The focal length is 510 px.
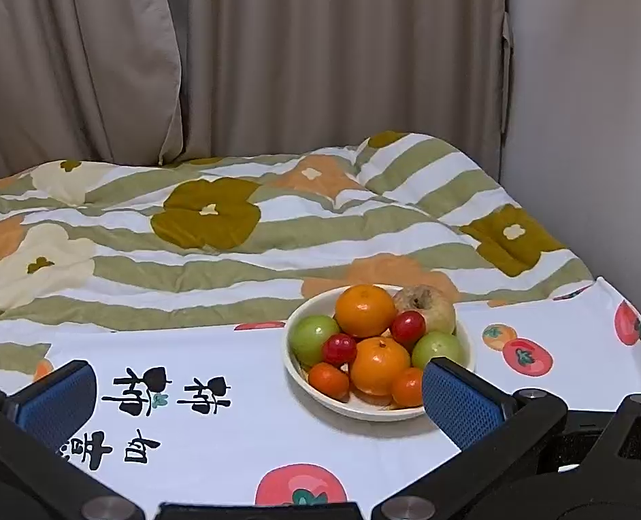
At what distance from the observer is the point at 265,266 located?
100.5cm

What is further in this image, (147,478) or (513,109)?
(513,109)

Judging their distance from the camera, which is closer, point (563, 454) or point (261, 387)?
point (563, 454)

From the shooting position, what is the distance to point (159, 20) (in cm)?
113.3

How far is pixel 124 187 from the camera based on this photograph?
124.6 cm

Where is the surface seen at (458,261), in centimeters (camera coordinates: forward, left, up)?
(98.8, -27.7, -0.3)

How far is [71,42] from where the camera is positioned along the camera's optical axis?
3.939 feet

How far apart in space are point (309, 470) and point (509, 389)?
0.23m

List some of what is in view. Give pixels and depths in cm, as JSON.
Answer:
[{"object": "white fruit-print cloth", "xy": [196, 429], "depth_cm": 44.5}, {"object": "striped floral quilt", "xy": [162, 245], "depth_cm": 105.8}, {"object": "cream bowl", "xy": [358, 410], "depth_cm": 42.7}, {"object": "brownish apple", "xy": [425, 305], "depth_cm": 51.4}]

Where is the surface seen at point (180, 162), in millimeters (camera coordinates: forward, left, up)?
(1421, 404, 286)

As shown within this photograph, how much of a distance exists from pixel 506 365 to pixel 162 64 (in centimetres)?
109.4

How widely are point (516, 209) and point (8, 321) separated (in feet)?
3.74

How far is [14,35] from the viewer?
115.8cm

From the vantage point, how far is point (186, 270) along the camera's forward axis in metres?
0.99

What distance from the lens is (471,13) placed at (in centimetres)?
140.3

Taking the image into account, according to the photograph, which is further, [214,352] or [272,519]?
[214,352]

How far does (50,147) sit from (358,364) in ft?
4.31

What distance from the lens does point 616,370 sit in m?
0.51
